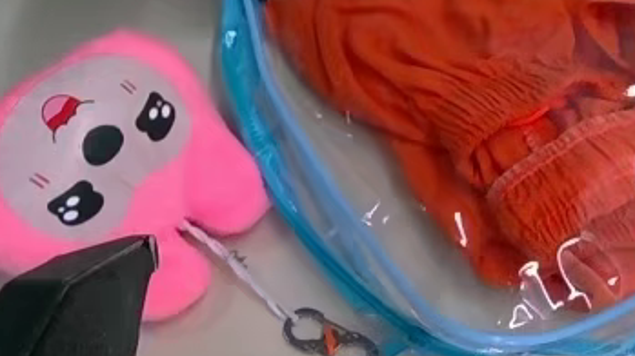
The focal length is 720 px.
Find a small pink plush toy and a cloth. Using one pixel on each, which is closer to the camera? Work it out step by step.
Small pink plush toy: at (108, 148), depth ≈ 22.5 cm
Cloth: at (488, 33), depth ≈ 27.2 cm
Depths: 22.5 < 27.2
Closer to the camera: small pink plush toy
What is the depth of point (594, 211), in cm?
23.0
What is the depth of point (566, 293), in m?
0.232
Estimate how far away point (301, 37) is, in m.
0.297
